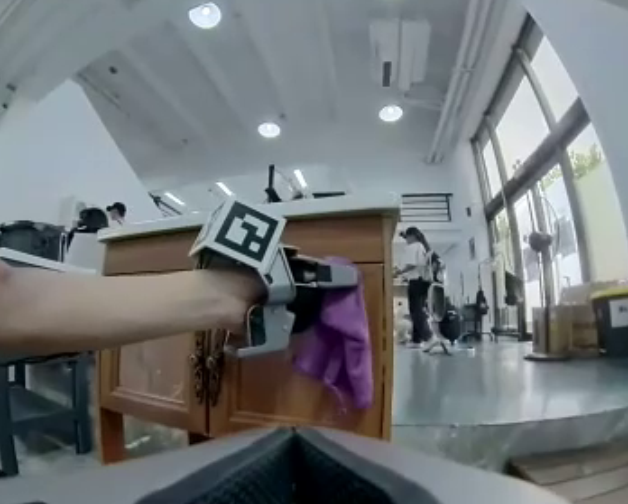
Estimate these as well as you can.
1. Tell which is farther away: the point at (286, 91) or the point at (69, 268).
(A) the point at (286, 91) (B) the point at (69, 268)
A
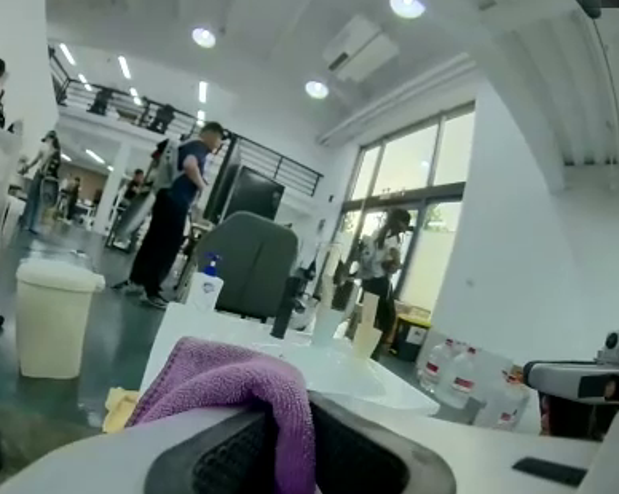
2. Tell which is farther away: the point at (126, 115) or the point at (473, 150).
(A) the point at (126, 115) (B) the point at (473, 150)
A
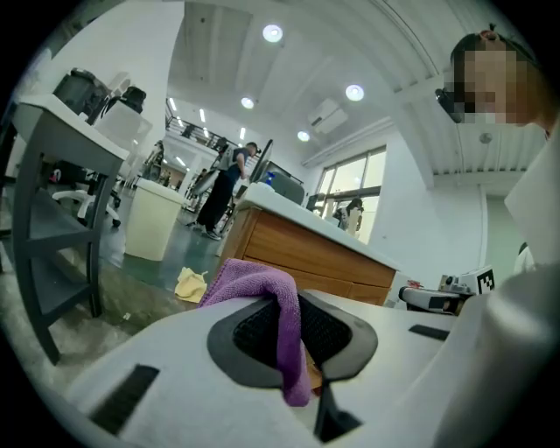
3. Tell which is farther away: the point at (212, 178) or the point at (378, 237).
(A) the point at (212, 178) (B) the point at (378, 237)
B
